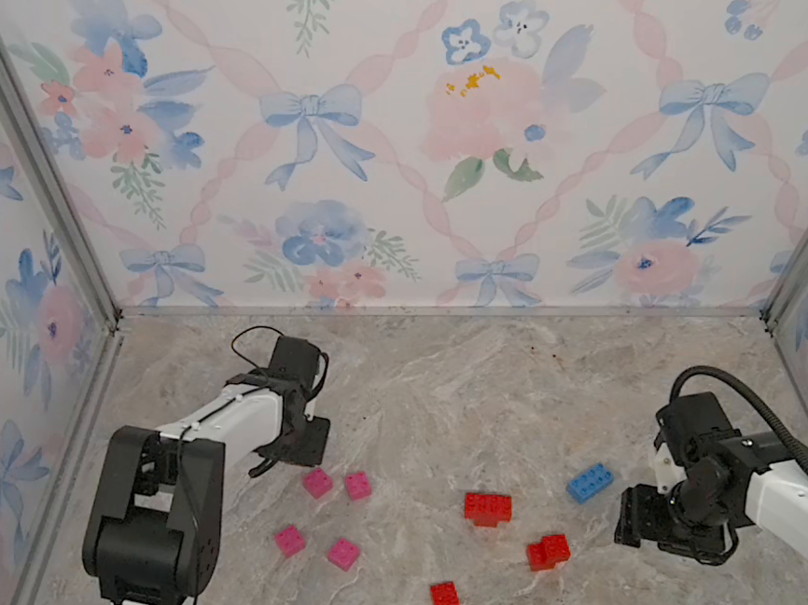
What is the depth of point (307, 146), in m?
1.024
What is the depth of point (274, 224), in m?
1.127
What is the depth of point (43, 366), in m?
1.064
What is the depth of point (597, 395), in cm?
112.3
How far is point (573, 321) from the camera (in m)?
1.227
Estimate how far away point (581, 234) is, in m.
1.147
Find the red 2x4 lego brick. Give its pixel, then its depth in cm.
(481, 509), 95.1 cm
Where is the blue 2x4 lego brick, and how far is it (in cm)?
(590, 483), 99.3 cm
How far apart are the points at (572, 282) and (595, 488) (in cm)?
40.4
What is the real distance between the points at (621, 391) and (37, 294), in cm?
92.1
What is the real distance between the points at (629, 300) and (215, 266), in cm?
73.8
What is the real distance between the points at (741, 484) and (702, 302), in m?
0.731
